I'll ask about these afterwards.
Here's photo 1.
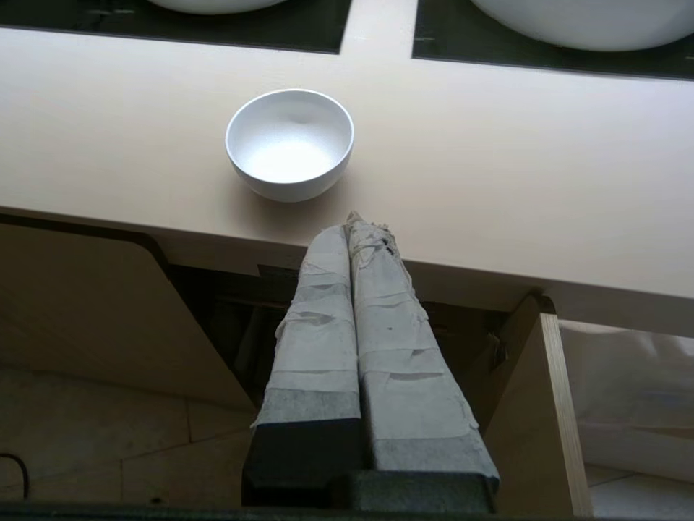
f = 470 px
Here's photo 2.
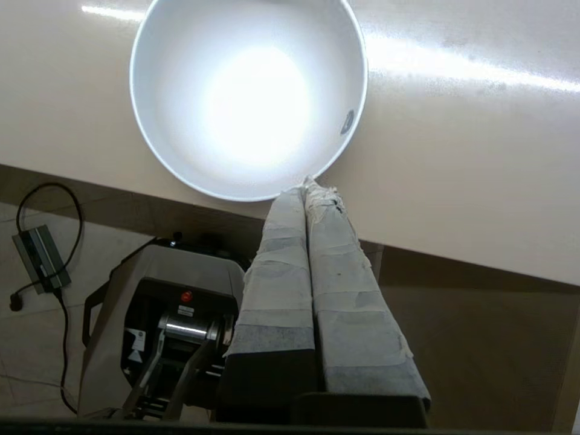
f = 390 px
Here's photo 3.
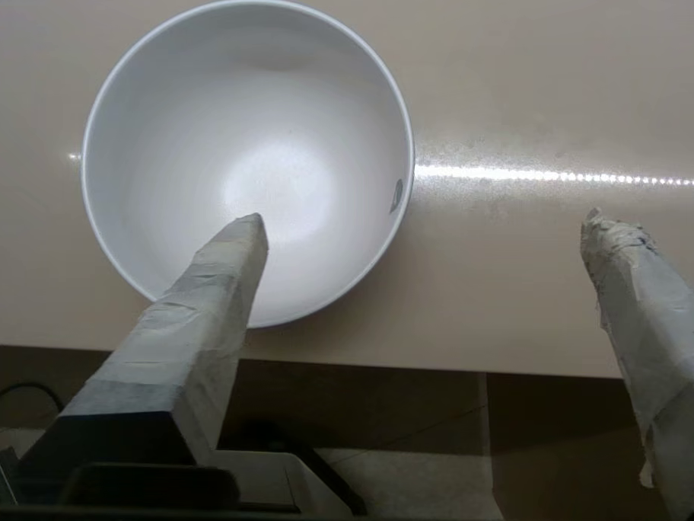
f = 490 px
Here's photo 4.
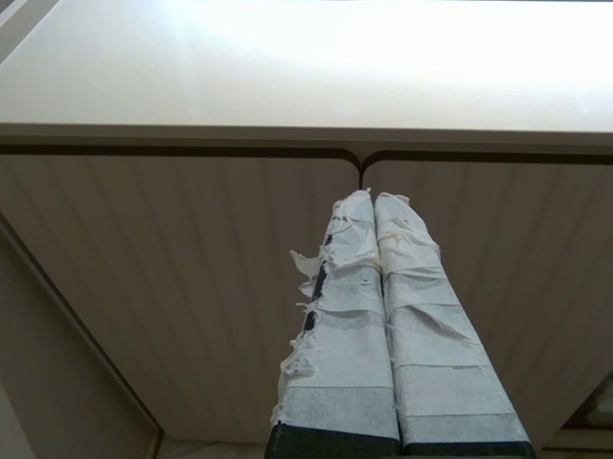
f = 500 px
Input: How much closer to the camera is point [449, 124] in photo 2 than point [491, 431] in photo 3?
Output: 81.8 centimetres.
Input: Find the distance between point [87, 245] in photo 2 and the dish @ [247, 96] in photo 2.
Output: 126.7 centimetres.
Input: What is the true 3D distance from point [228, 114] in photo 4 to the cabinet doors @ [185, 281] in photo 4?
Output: 27.0 centimetres.
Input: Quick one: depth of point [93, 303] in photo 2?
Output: 107.7 centimetres.
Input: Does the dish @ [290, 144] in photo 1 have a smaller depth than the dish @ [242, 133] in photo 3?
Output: Nope.
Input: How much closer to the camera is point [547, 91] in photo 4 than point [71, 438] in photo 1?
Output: 70.8 centimetres.
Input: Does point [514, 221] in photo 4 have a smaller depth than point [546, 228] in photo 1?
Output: Nope.
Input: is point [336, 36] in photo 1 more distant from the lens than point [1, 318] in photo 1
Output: Nope.
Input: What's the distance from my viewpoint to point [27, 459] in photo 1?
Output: 117.7 centimetres.
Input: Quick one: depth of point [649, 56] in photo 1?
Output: 56.0 centimetres.
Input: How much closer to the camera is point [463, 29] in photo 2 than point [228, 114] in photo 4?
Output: 26.0 centimetres.
